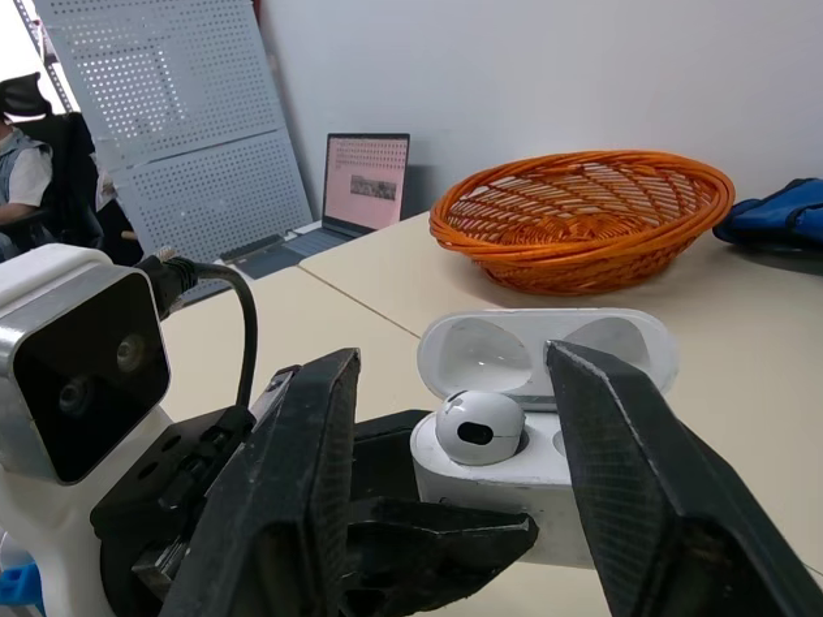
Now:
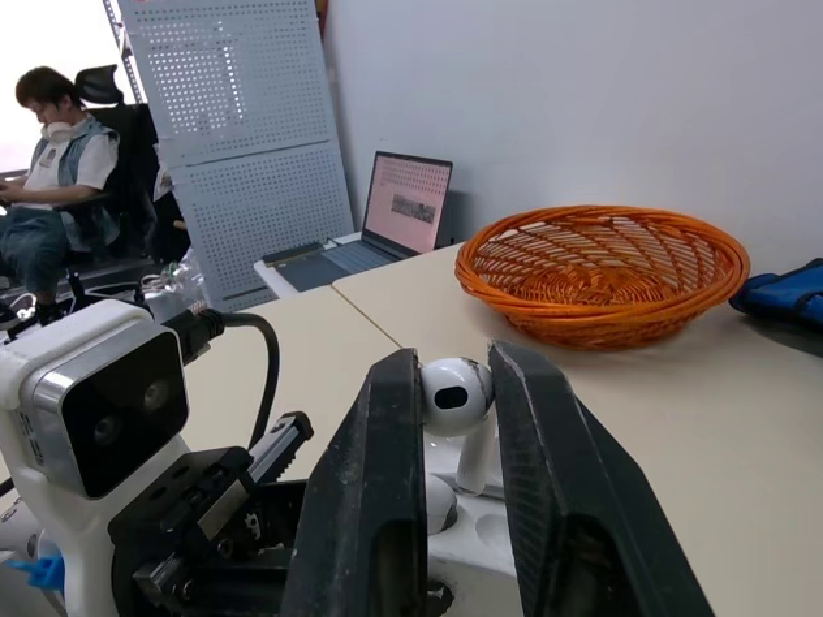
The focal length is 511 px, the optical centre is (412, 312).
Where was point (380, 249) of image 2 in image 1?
[344, 234]
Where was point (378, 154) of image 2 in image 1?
[330, 136]
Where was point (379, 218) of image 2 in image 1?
[338, 202]
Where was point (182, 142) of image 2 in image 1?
[120, 142]
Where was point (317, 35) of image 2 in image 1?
[253, 21]
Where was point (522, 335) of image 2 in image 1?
[509, 289]
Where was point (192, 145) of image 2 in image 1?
[131, 144]
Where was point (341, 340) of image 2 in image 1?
[316, 317]
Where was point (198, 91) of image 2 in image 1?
[132, 87]
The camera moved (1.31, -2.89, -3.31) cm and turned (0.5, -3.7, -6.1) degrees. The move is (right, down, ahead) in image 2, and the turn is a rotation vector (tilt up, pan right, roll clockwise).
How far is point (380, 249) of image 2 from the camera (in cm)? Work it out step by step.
Match in image 1: (344, 234)
Lens distortion: small
With the camera's turn undone = (344, 234) rotated by (-0.5, 3.7, 6.1) degrees = (386, 234)
Disparity in y = 234 - 249 = -15 px
Pixels from centre = 234 - 312 = -78 px
Depth = (focal length * move down - pixels from centre * move ahead) / disparity = (511 * (-2.89) - (-78) * (-3.31)) / (-15) = (-1476.79 - 258.18) / (-15) = -1734.97 / (-15) = 115.7 cm
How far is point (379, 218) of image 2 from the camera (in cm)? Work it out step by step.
Match in image 1: (338, 202)
Lens distortion: small
With the camera's turn undone = (338, 202) rotated by (-0.5, 3.7, 6.1) degrees = (383, 202)
Disparity in y = 202 - 218 = -16 px
Pixels from centre = 202 - 312 = -110 px
Depth = (focal length * move down - pixels from centre * move ahead) / disparity = (511 * (-2.89) - (-110) * (-3.31)) / (-16) = (-1476.79 - 364.1) / (-16) = -1840.89 / (-16) = 115.1 cm
